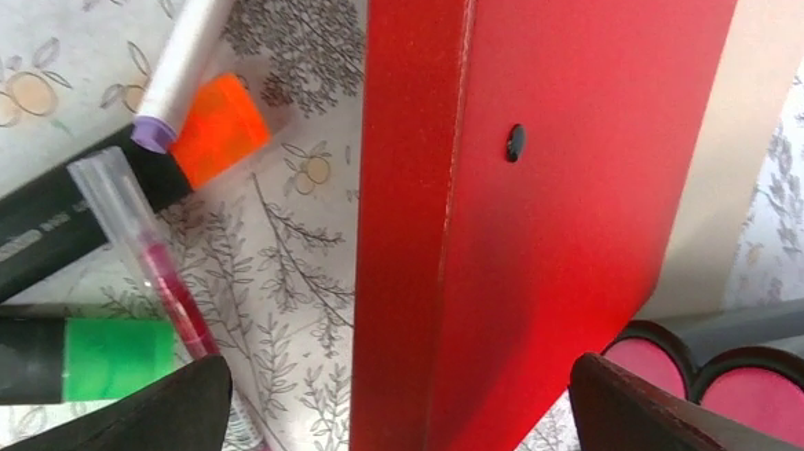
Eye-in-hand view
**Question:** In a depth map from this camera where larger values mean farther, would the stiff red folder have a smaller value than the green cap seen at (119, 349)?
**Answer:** yes

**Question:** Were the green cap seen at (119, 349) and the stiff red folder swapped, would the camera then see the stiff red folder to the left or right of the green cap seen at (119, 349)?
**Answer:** left

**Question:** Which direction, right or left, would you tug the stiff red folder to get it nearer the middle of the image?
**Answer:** left

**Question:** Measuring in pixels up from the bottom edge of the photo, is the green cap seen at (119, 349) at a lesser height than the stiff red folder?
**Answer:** yes

